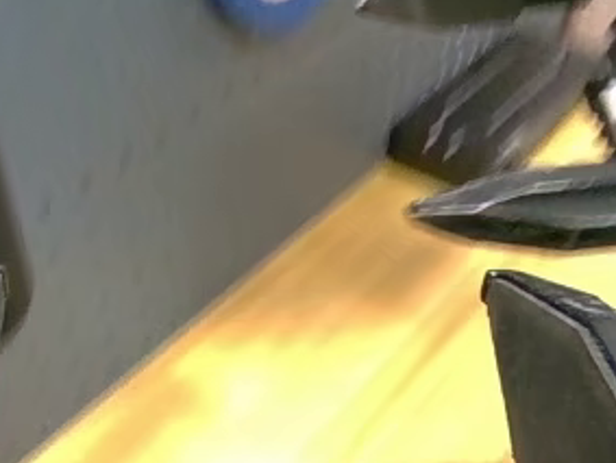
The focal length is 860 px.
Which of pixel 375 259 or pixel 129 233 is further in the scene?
pixel 375 259

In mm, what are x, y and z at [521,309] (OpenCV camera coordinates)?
(28, 10, 118)

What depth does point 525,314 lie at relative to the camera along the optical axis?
0.12 metres

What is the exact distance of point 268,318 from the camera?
19.56 inches

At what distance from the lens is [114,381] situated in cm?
44.3

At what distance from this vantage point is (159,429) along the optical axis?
432 mm

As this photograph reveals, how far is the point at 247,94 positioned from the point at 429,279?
6.55 inches

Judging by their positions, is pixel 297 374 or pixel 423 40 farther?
pixel 423 40

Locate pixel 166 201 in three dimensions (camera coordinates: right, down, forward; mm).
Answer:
(-70, -15, 421)

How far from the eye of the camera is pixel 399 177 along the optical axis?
60.8 cm

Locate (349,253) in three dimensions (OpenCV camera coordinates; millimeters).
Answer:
(24, 14, 545)

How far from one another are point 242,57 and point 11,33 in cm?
14.4

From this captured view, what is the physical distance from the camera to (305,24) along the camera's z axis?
463 mm

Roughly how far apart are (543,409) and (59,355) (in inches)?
12.74

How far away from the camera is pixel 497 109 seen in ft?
2.01

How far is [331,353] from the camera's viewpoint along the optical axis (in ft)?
1.57

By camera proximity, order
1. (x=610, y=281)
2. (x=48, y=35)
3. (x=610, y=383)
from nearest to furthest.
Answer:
(x=610, y=383) < (x=48, y=35) < (x=610, y=281)

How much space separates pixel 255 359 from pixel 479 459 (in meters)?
0.13

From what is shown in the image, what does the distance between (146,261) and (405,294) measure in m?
0.17

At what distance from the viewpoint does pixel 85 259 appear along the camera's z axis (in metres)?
0.39

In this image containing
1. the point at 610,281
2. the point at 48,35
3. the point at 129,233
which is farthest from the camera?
the point at 610,281

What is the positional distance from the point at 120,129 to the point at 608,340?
0.994 feet

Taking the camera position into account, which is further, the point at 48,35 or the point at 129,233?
the point at 129,233
